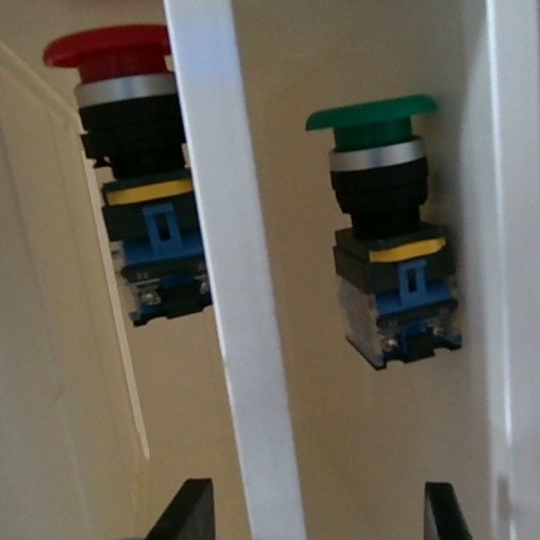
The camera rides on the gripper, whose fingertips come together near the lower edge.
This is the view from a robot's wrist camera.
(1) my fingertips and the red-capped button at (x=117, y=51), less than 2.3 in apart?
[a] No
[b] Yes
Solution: [a] No
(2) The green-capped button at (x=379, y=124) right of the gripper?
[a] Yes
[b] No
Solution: [a] Yes
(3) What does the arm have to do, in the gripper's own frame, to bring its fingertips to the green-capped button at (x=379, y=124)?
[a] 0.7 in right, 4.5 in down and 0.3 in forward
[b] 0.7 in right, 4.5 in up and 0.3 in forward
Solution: [b] 0.7 in right, 4.5 in up and 0.3 in forward
